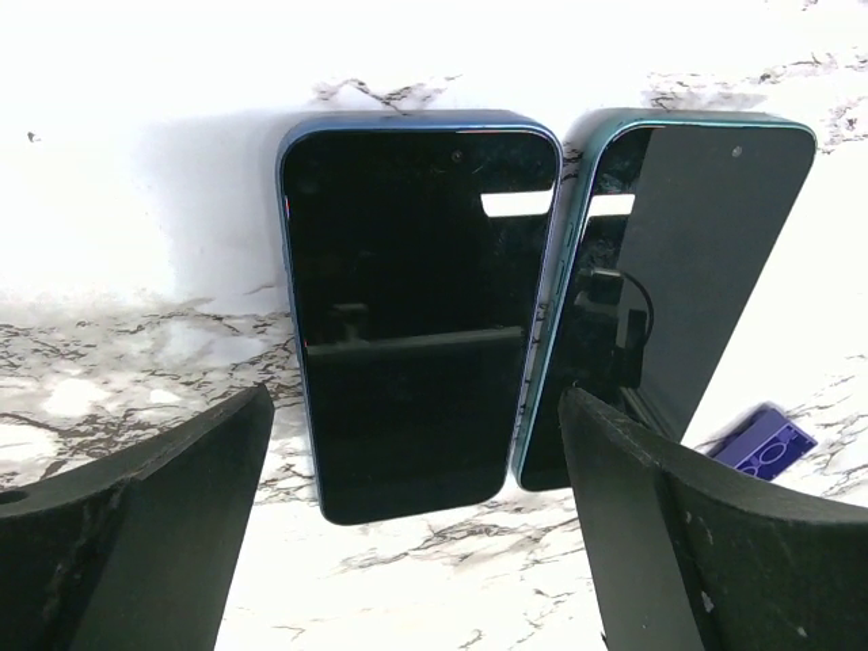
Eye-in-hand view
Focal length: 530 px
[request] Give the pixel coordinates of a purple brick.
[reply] x=760, y=445
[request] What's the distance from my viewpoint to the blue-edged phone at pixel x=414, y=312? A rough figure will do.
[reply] 15 cm.
